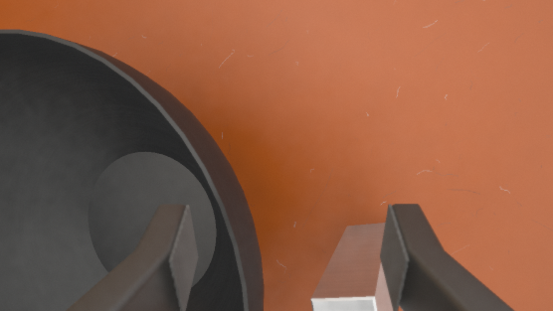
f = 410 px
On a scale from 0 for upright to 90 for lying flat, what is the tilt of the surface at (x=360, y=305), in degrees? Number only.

89

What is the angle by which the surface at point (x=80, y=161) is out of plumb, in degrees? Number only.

49

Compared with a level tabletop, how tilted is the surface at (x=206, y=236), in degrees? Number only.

0

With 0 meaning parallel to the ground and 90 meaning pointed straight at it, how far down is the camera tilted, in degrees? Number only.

70

